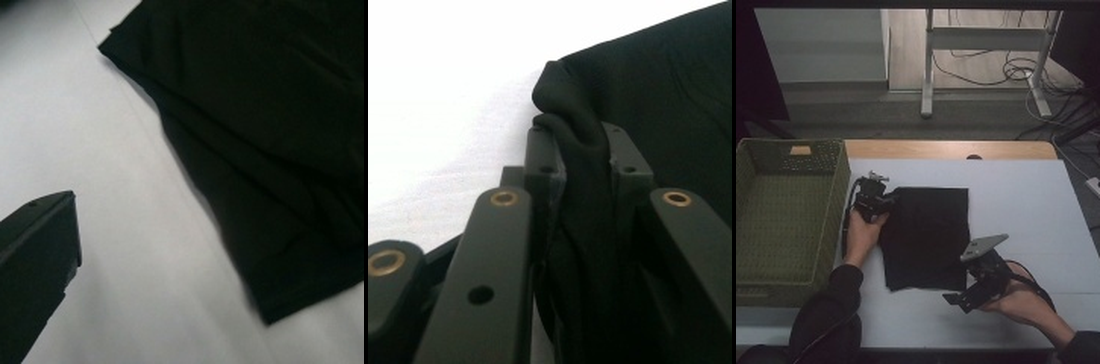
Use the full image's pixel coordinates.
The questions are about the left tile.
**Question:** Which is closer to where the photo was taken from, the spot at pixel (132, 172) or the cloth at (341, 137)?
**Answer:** cloth at (341, 137)

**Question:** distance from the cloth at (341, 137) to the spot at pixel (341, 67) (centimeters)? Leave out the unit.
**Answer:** 3.8

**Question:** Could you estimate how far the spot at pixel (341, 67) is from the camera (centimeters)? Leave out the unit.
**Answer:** 14.5

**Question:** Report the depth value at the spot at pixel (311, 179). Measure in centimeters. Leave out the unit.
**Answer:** 13.0

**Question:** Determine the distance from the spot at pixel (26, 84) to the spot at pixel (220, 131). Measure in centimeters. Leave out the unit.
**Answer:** 11.8

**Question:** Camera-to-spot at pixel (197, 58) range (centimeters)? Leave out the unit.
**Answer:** 16.3

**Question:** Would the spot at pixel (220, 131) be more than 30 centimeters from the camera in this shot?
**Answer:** no

